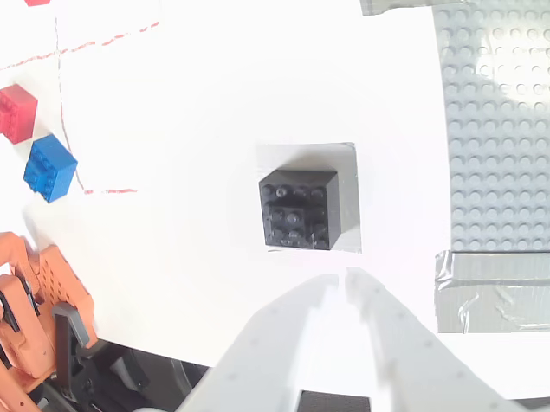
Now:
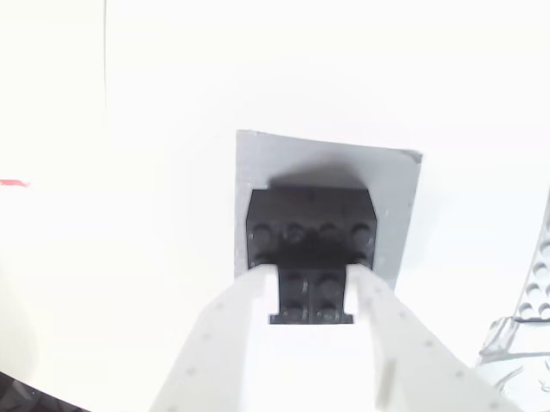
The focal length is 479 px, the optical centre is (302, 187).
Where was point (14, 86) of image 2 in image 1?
[128, 132]
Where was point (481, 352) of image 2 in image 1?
[436, 280]
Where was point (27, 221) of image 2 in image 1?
[143, 214]
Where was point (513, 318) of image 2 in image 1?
[450, 251]
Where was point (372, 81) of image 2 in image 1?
[318, 107]
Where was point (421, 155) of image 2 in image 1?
[353, 144]
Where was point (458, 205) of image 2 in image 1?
[384, 172]
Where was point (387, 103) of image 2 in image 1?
[328, 117]
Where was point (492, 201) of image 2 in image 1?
[406, 167]
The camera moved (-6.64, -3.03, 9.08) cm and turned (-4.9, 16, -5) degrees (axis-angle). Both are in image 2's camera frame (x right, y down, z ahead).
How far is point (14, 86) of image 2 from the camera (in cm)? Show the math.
Same point in image 1: (128, 132)
Lens distortion: too large to triangulate
Depth ≈ 12.8 cm
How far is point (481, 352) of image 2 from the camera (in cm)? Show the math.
Same point in image 1: (436, 280)
Lens distortion: too large to triangulate
Depth ≈ 14.9 cm
